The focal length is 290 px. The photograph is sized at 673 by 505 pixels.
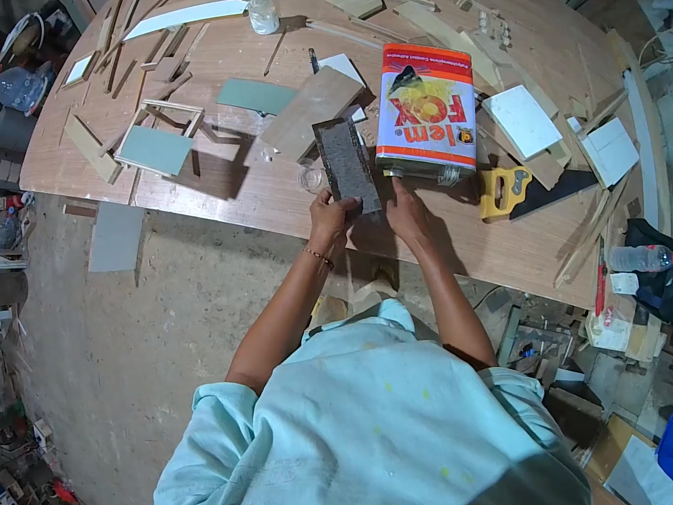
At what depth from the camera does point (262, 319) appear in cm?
35.3

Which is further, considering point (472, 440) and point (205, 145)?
point (205, 145)

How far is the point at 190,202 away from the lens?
1.803ft

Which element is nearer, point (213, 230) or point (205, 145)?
point (205, 145)

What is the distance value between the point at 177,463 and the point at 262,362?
0.570ft

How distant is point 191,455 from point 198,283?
4.141ft

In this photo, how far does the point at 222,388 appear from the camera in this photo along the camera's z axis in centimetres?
25.3

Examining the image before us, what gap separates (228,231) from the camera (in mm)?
1304

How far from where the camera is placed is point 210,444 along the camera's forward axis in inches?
7.74

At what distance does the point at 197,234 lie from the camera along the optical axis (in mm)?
1311

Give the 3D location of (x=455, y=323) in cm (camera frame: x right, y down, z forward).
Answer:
(16.2, 9.5, 36.6)

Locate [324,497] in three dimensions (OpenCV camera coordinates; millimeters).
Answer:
(-9, 170, 150)

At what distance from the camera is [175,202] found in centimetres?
55.1

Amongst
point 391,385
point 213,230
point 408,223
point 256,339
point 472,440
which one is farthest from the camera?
point 213,230

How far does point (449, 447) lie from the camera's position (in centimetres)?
18.5

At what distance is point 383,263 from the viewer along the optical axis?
1260 millimetres

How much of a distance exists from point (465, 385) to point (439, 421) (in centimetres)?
5.1

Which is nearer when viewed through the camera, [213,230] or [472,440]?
[472,440]

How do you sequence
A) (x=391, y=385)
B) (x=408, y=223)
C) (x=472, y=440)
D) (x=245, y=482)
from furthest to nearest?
(x=408, y=223), (x=391, y=385), (x=472, y=440), (x=245, y=482)

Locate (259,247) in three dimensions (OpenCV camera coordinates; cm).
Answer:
(-35.0, -2.5, 130.6)

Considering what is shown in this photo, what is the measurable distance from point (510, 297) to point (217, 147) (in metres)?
1.441

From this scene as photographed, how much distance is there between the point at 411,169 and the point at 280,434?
0.468m

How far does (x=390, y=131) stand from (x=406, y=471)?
45.1 centimetres
